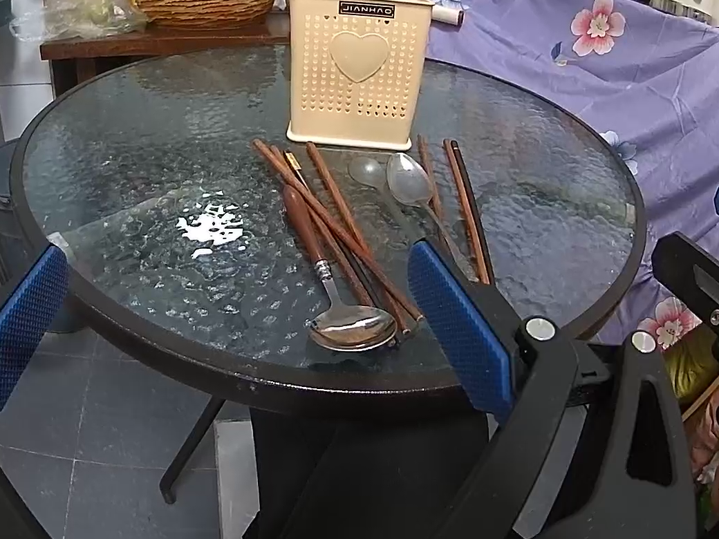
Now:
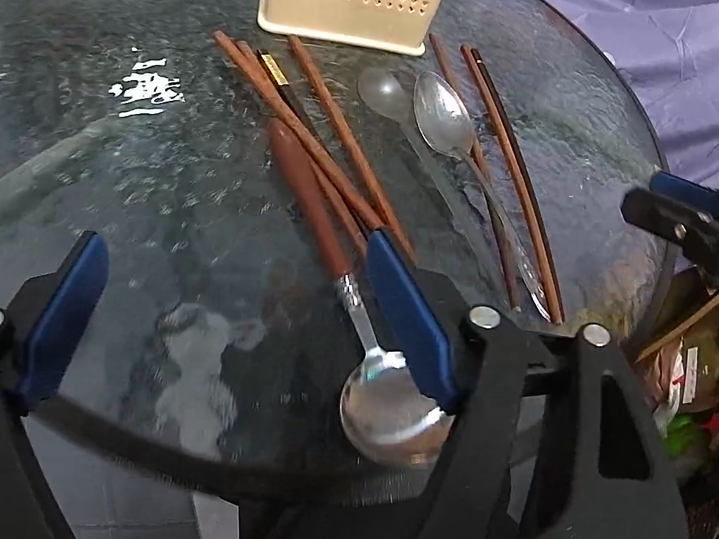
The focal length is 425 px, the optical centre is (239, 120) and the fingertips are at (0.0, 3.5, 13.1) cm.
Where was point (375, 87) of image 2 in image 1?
[361, 168]
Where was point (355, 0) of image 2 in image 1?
[351, 113]
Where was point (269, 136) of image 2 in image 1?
[283, 198]
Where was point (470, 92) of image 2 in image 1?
[443, 169]
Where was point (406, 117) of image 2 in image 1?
[382, 184]
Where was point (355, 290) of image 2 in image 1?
[326, 269]
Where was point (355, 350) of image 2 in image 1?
[327, 303]
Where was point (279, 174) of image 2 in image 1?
[288, 221]
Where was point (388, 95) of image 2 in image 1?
[371, 172]
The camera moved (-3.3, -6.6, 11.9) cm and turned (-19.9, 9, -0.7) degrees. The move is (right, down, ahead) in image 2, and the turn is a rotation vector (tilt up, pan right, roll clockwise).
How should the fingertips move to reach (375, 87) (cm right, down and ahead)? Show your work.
Match in image 1: (361, 168)
Lens distortion: small
Corrected for the turn = (361, 168) rotated by (19.9, -9, 0.7) degrees = (293, 20)
Parallax in x = 293 - 375 = -82 px
Pixels from centre = 293 - 239 = 54 px
Depth = (focal length * move right - pixels from centre * move ahead) / parallax = (425 * (-3.3) - 54 * 11.9) / (-82) = (-1402.5 - 642.6) / (-82) = -2045.1 / (-82) = 24.9 cm
Right of the camera: about 8.3 cm
Down from the camera: about -2.0 cm
From the fingertips = (right, down, depth) - fingertips = (8.3, -2.0, 24.9) - (0.0, 3.5, 13.1) = (8.3, -5.5, 11.8) cm
If I closed now, would that point be between the fingertips? no
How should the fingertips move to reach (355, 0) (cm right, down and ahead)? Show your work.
Match in image 1: (351, 113)
Lens distortion: small
Corrected for the turn = (351, 113) rotated by (19.9, -9, 0.7) degrees = (287, -38)
Parallax in x = 287 - 355 = -68 px
Pixels from centre = 287 - 239 = 48 px
Depth = (focal length * move right - pixels from centre * move ahead) / parallax = (425 * (-3.3) - 48 * 11.9) / (-68) = (-1402.5 - 571.2) / (-68) = -1973.7 / (-68) = 29.0 cm
Right of the camera: about 8.4 cm
Down from the camera: about -8.7 cm
From the fingertips = (right, down, depth) - fingertips = (8.4, -8.7, 29.0) - (0.0, 3.5, 13.1) = (8.4, -12.2, 15.9) cm
If I closed now, would that point be between the fingertips? no
